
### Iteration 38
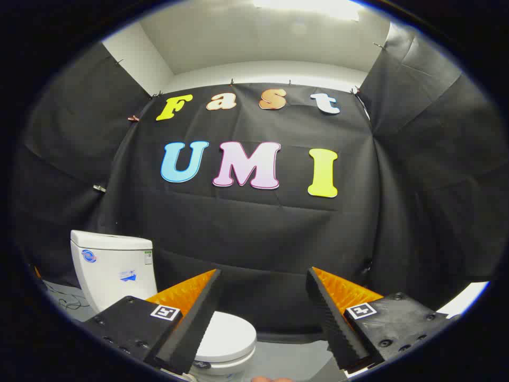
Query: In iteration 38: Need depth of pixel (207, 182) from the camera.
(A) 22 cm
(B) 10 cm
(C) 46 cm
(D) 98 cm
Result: D

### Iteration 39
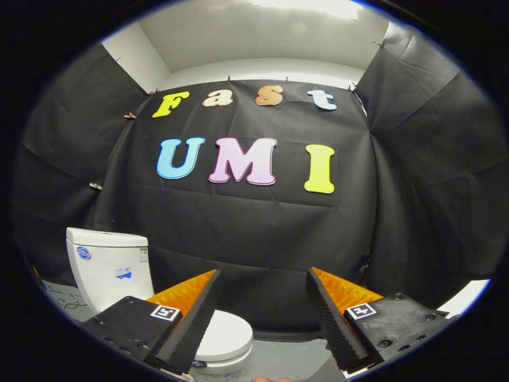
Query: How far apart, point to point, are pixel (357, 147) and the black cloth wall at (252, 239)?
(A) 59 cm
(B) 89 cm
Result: B
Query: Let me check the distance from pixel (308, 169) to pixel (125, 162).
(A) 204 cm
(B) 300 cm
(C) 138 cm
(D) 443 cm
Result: C
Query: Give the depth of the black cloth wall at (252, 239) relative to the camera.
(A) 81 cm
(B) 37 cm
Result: A

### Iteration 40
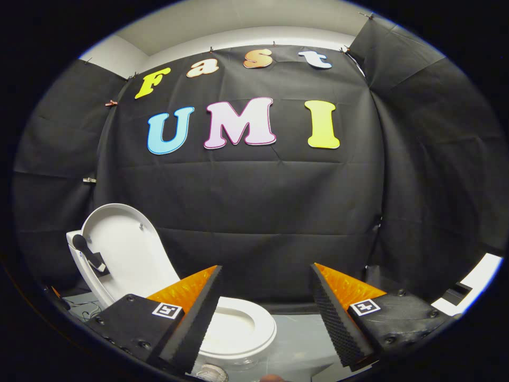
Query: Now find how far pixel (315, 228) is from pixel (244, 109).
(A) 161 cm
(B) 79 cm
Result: B
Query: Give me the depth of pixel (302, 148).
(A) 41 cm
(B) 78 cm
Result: B
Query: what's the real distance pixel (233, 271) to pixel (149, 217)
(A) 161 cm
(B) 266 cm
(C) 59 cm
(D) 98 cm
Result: C
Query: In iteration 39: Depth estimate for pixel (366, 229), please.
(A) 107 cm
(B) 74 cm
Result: B
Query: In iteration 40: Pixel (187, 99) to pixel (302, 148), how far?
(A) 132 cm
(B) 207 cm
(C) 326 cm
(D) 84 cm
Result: D
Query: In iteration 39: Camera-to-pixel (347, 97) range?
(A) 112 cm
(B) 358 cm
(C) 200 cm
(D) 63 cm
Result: A
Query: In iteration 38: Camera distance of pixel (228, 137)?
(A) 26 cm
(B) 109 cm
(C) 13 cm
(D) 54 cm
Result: B
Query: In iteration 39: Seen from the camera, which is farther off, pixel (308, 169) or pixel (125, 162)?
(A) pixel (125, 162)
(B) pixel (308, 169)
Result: A
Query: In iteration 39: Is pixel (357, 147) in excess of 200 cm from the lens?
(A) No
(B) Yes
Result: A
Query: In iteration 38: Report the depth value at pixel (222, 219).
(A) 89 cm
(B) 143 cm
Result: A
